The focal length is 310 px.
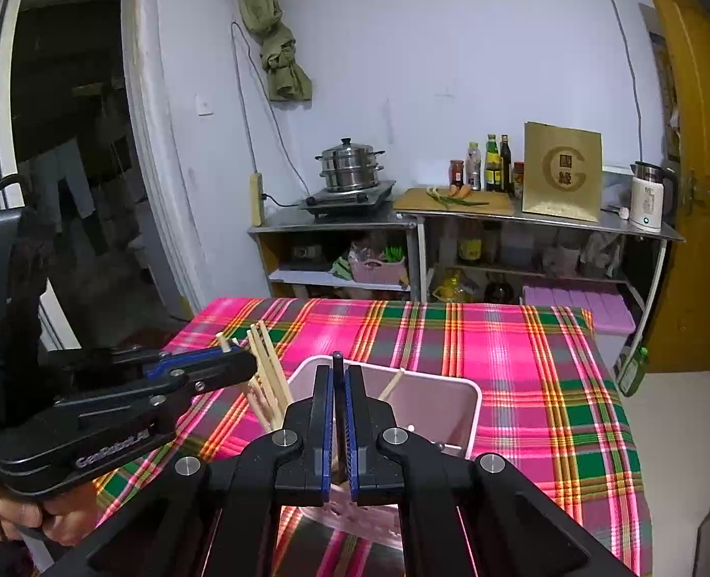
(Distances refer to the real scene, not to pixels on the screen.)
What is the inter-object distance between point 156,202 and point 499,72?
5.160ft

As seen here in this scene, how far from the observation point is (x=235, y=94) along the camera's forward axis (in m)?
1.109

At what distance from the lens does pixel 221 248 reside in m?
1.200

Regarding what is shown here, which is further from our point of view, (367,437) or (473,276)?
(473,276)

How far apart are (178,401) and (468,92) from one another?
151.2cm

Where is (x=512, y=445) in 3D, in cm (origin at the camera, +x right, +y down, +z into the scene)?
(17.9, 17.3, 28.4)

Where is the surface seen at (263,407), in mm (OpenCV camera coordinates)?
(-69, 91, 221)

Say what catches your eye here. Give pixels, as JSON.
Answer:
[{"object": "dark chopstick", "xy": [338, 363]}]

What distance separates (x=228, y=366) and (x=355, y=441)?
98mm

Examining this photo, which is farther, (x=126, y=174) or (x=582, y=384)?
(x=126, y=174)

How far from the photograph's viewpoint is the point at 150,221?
4.984ft

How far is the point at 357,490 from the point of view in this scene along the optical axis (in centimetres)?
6.3

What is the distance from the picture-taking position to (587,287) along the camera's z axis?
1.157 meters

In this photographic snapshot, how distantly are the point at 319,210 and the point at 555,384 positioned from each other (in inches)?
42.01

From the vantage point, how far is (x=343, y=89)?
133.2 centimetres

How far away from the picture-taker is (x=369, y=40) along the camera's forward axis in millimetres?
1159

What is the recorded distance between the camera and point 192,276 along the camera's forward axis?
3.766 feet

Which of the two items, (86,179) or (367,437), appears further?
(86,179)
